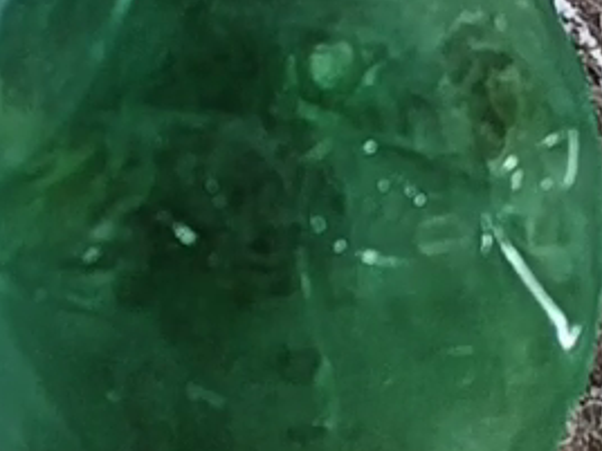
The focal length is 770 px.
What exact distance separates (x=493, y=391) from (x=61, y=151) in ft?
0.119

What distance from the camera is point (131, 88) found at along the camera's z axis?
0.050 metres

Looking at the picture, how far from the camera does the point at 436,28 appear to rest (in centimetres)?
5.5

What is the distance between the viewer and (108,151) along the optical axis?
50 millimetres

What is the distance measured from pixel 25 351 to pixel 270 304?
0.017m

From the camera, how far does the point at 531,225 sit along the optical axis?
2.30 inches

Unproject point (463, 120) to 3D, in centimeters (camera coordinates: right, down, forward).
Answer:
(1.2, -0.8, 5.6)

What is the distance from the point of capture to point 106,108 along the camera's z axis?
0.050 meters

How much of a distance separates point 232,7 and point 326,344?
24 millimetres

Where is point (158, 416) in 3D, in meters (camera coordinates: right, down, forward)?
(-0.009, 0.013, 0.051)

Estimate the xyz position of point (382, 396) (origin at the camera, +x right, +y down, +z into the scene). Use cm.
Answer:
(0.6, 1.2, 5.3)

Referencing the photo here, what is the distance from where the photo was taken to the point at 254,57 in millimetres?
51

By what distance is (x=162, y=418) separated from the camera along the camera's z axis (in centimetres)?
5.1

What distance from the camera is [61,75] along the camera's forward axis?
0.165 ft

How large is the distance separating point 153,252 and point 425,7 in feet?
0.087

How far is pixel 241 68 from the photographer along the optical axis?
51 mm

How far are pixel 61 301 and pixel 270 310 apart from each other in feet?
0.046
